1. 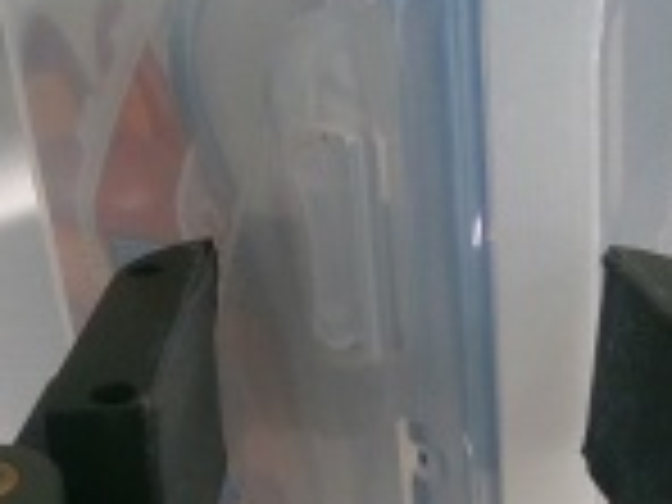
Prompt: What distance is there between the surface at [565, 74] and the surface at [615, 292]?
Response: 28 mm

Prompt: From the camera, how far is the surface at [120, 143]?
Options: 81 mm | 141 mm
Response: 141 mm

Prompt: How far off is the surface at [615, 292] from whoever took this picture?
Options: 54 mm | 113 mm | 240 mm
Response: 113 mm

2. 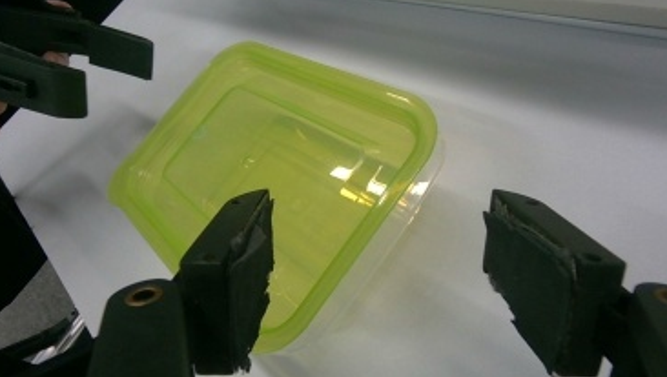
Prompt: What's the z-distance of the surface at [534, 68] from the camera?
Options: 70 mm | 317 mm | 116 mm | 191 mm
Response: 191 mm

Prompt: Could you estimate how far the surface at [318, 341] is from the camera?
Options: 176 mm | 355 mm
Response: 176 mm

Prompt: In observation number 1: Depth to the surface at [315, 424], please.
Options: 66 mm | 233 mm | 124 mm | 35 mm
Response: 124 mm

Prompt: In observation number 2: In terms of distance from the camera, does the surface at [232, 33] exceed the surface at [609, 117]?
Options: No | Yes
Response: Yes

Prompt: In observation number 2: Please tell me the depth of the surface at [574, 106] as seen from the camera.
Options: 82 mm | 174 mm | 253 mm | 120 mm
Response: 174 mm

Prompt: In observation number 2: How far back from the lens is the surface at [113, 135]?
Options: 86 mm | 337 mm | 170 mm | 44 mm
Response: 337 mm

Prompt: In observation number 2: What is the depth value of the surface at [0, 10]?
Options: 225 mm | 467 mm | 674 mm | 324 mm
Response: 225 mm

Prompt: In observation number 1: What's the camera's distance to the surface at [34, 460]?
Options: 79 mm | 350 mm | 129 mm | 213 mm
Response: 79 mm

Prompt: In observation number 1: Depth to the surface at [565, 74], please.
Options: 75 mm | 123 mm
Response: 123 mm

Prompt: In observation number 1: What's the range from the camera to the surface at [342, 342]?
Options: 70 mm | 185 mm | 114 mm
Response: 114 mm

